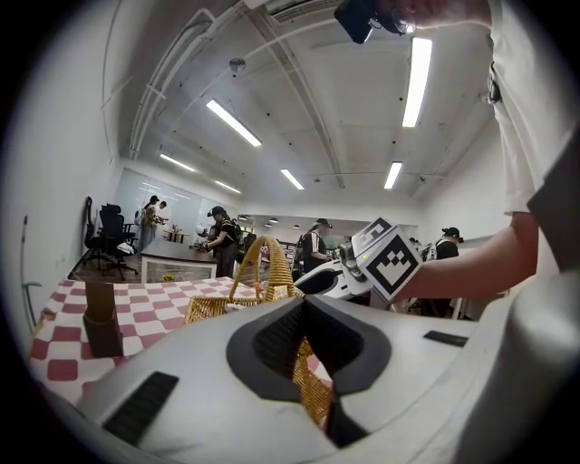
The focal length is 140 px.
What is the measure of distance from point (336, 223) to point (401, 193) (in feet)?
8.595

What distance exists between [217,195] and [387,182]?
6002 millimetres

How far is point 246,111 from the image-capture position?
7.446 feet

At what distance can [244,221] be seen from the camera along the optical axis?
20.444 feet

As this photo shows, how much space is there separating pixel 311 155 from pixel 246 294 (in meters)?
3.827

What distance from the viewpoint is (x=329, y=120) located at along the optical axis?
2198 mm

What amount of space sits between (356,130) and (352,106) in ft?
1.976

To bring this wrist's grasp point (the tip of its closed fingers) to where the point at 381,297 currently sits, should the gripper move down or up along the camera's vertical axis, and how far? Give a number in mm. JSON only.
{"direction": "down", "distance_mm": 28}

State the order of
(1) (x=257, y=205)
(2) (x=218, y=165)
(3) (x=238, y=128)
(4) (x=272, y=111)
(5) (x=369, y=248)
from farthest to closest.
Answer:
1. (1) (x=257, y=205)
2. (2) (x=218, y=165)
3. (4) (x=272, y=111)
4. (3) (x=238, y=128)
5. (5) (x=369, y=248)

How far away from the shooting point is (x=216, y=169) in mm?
4639

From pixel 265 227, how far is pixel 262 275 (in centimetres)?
279.2

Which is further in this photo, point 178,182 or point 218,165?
point 218,165

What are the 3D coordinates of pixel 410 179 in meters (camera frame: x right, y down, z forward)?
(3.348, -1.422, 3.293)

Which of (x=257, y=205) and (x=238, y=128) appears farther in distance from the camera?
(x=257, y=205)

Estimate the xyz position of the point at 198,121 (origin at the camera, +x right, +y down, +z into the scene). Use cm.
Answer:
(-257.9, -268.5, 245.9)

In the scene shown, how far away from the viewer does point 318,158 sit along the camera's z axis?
3672 millimetres

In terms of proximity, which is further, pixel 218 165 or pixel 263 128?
pixel 218 165

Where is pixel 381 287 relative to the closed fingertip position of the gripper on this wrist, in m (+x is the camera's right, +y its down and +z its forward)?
(0.081, 0.013, 0.018)

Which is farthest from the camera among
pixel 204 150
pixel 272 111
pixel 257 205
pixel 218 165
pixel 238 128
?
pixel 257 205

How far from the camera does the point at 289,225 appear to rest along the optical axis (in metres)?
5.587

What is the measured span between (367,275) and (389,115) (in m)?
2.928

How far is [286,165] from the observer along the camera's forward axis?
4318mm

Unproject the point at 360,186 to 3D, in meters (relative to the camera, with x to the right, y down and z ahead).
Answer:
(2.209, -1.490, 4.608)

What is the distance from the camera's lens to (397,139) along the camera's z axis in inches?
84.14

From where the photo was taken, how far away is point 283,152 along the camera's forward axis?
3657 millimetres

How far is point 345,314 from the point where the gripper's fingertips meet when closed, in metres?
0.046

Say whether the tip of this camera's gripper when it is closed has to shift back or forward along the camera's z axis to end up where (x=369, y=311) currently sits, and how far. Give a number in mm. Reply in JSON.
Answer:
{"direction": "back", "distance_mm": 42}
